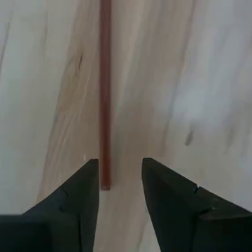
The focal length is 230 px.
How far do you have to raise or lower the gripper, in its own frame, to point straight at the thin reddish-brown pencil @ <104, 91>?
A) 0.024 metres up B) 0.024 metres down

A

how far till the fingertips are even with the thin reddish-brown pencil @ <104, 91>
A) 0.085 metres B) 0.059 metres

B

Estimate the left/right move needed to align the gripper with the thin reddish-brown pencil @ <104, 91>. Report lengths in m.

0.007 metres left.

